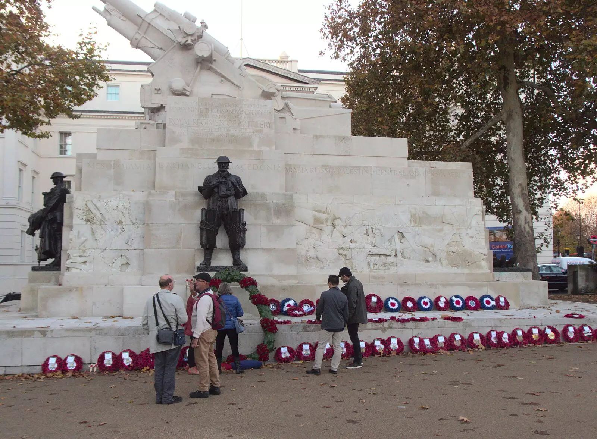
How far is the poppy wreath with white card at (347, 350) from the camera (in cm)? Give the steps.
Edge pixels: (346, 340), (347, 359)
Actual span ~ 35.2 cm
Apparent span = sqrt((347 - 346)**2 + (359 - 340)**2) = 19 px
Focal length ~ 570 px
Depth = focal length * actual span / apparent span = 570 * 35.2 / 19 = 1056.0 cm
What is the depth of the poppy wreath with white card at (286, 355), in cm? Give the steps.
Edge pixels: (274, 354), (295, 354)
Actual span ~ 37.6 cm
Apparent span = 295 - 274 = 21 px
Depth = focal length * actual span / apparent span = 570 * 37.6 / 21 = 1020.6 cm
